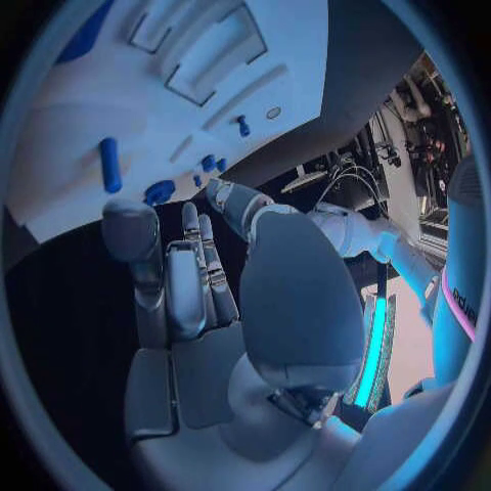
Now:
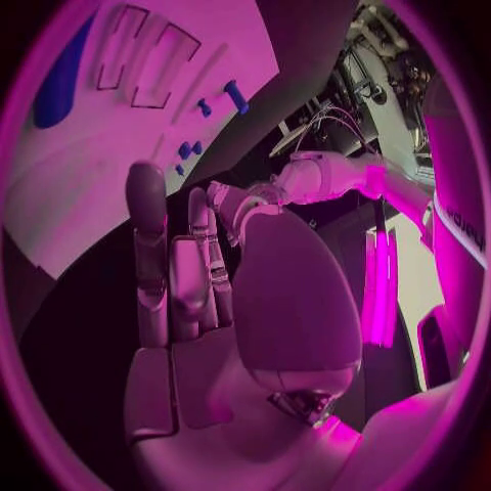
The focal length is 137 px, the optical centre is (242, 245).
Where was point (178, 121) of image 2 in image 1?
[212, 128]
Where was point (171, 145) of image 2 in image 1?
[196, 152]
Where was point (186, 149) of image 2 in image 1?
[210, 162]
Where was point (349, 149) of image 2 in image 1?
[359, 205]
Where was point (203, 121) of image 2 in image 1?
[236, 139]
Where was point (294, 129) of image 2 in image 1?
[309, 173]
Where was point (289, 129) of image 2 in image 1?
[305, 172]
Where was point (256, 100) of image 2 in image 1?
[289, 137]
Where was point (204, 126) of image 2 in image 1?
[235, 145]
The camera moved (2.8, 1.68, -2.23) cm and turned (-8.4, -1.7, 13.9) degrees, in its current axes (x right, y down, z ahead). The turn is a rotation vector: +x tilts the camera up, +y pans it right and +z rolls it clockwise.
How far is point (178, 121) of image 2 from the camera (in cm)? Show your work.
Match in image 1: (212, 128)
Lens distortion: too large to triangulate
Estimated depth ≈ 15.5 cm
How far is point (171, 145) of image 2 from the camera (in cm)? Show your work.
Match in image 1: (196, 152)
Lens distortion: too large to triangulate
Estimated depth ≈ 19.2 cm
